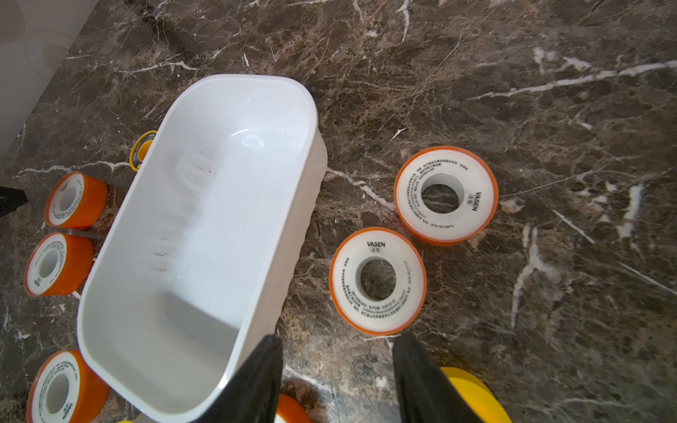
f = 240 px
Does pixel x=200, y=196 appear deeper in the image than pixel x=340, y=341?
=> Yes.
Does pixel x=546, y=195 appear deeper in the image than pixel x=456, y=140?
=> No.
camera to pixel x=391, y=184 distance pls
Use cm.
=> Around 21.8 cm.
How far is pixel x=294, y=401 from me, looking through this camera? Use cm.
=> Around 18.9 cm.
